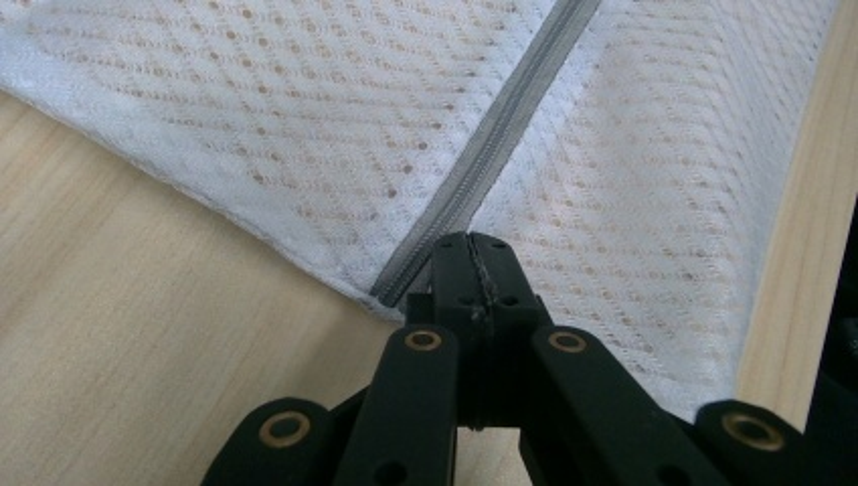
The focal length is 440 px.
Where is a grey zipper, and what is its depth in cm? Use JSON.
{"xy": [456, 199], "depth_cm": 11.6}
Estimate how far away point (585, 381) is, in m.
0.060
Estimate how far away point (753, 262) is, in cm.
13.5
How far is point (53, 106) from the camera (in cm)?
10.6
